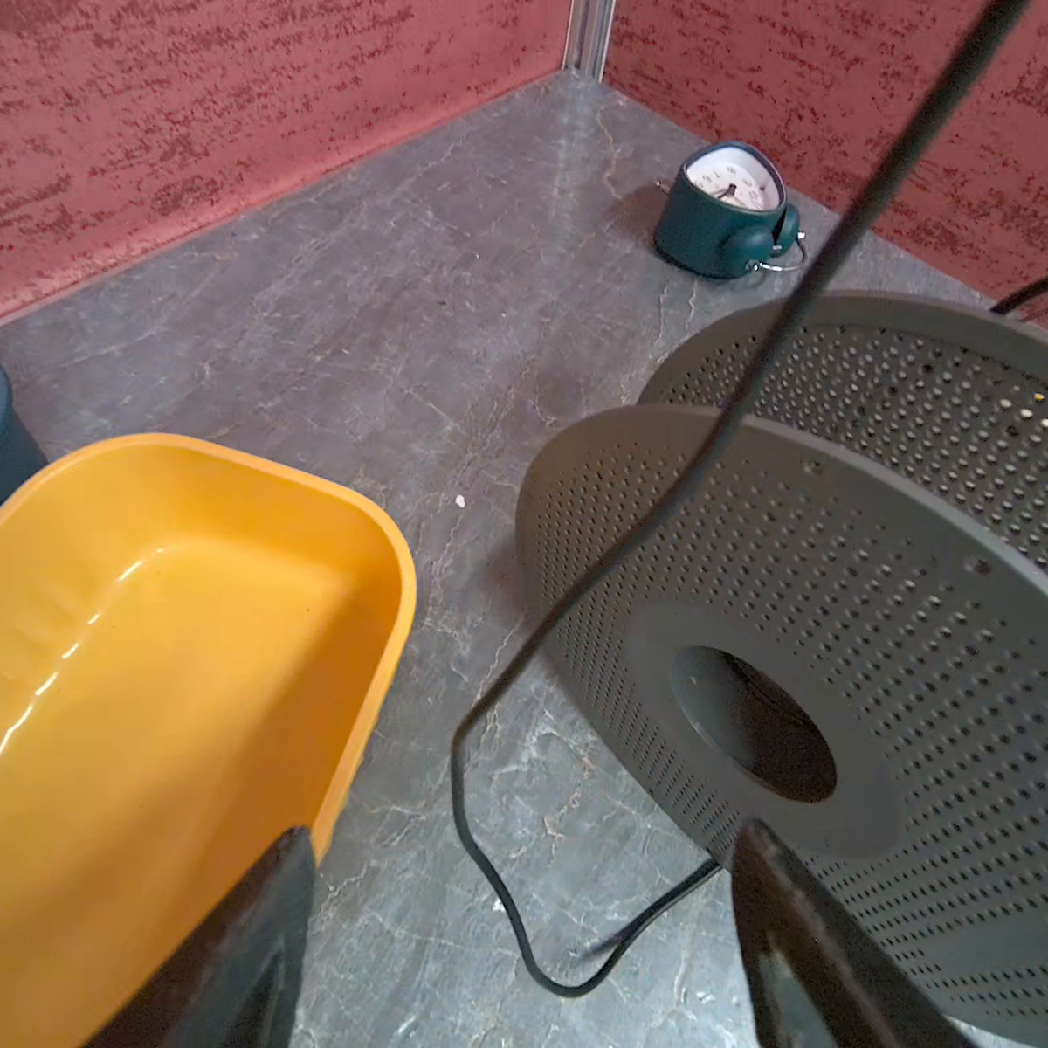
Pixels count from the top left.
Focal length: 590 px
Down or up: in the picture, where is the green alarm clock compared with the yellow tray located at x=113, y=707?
up
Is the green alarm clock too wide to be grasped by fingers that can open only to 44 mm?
yes
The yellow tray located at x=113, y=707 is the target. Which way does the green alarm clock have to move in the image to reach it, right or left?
left
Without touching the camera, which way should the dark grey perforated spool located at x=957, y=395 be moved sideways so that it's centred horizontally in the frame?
left
